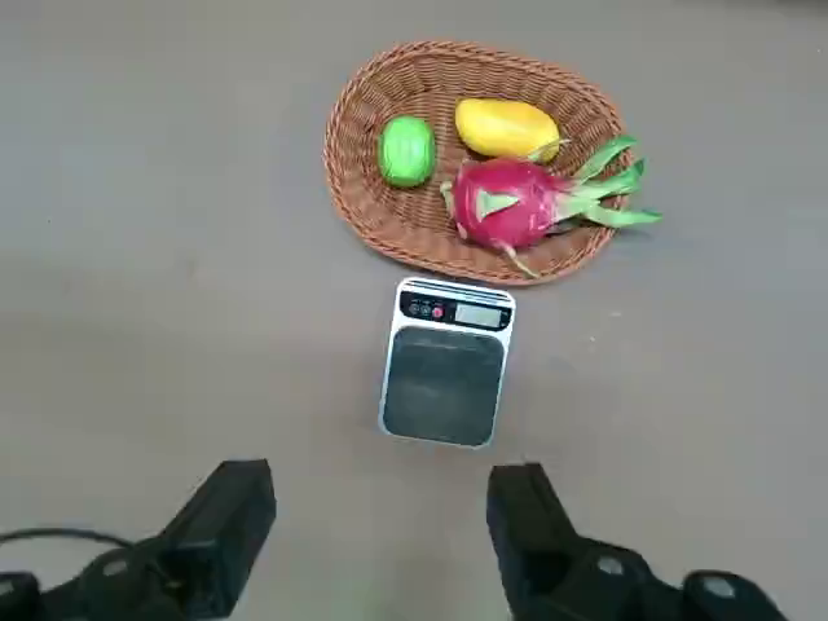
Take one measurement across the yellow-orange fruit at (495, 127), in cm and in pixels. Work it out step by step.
Physical size ≈ 11.4 cm
Endpoints: (456, 124), (559, 134)
Apparent size = √((559 - 456)² + (134 - 124)²) = 103 px
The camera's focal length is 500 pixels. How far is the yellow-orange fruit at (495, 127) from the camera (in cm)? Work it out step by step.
Depth = focal length · physical size / apparent size = 500 · 11.4 / 103 = 55.3 cm
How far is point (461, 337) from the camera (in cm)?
62.1
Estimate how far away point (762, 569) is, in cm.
66.9
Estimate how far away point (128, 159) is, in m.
0.628
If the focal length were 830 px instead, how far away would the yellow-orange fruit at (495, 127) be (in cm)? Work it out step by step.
Depth = focal length · physical size / apparent size = 830 · 11.4 / 103 = 91.9 cm
